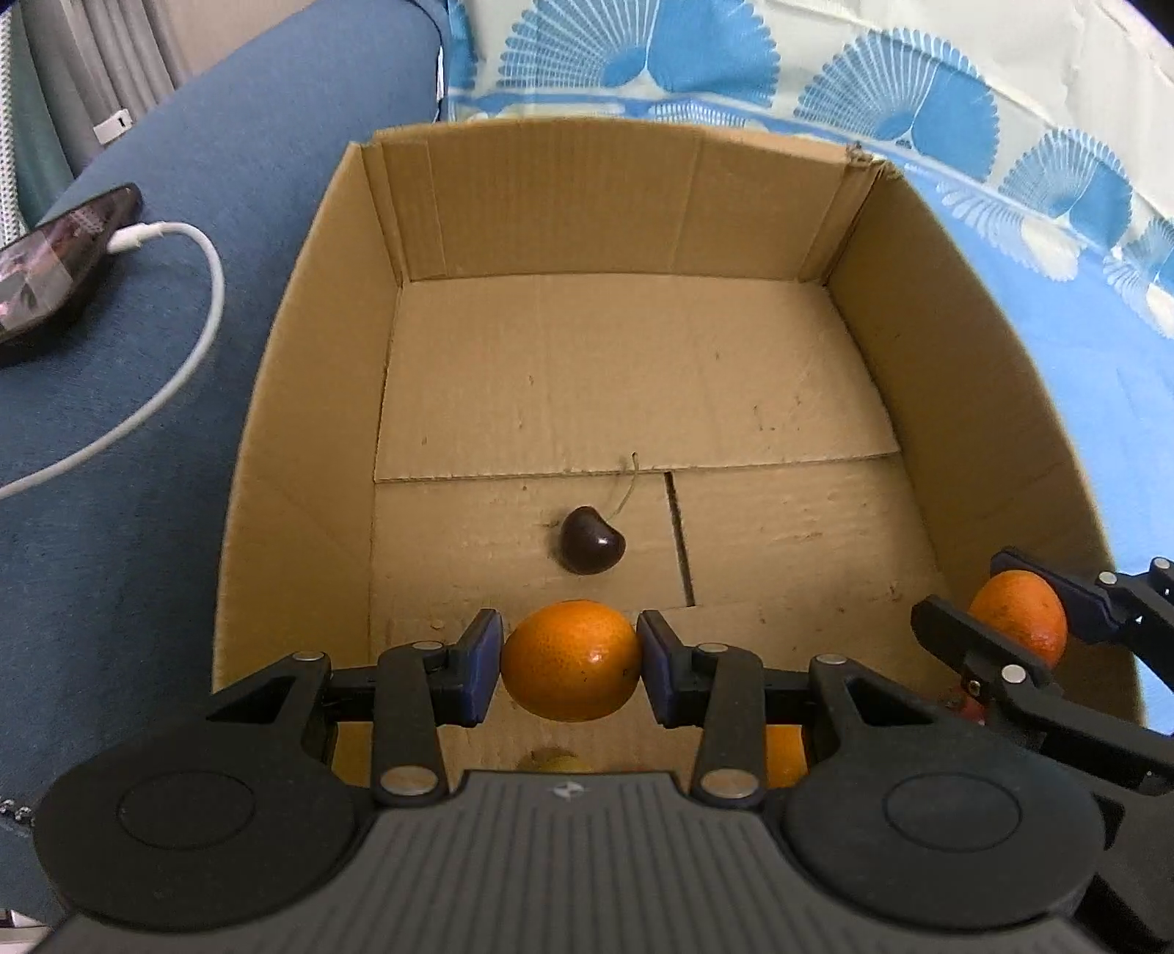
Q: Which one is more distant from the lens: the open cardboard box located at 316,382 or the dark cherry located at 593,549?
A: That's the dark cherry.
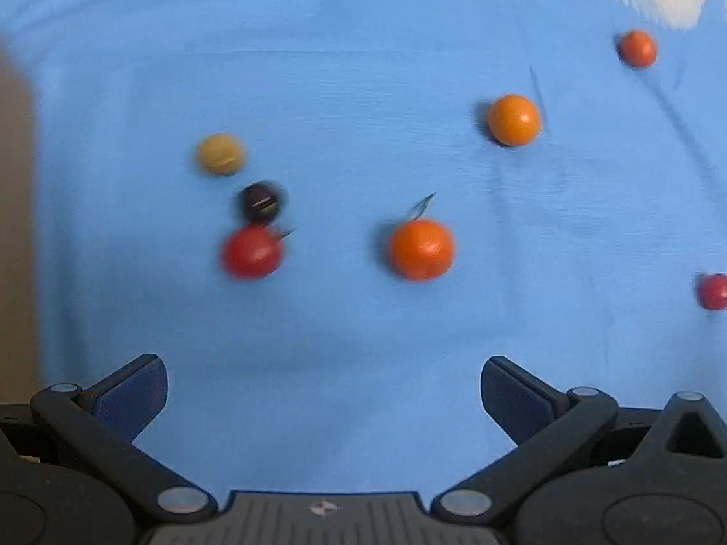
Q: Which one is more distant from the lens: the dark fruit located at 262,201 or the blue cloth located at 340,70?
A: That's the blue cloth.
